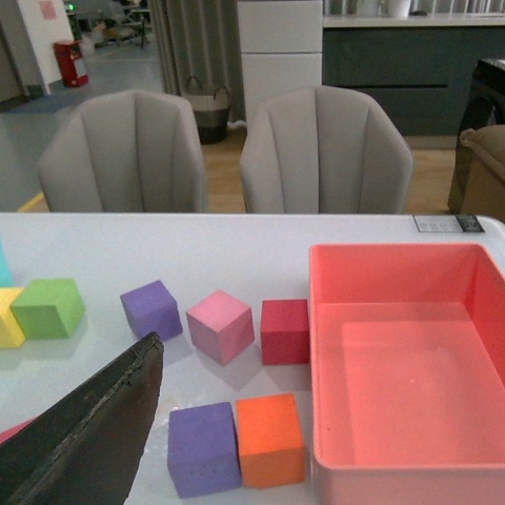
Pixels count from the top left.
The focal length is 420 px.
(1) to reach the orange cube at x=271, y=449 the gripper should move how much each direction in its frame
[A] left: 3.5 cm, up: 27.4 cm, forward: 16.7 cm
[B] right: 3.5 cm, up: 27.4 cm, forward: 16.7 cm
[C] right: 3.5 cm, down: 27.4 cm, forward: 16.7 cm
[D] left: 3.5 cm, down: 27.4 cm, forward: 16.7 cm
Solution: [D]
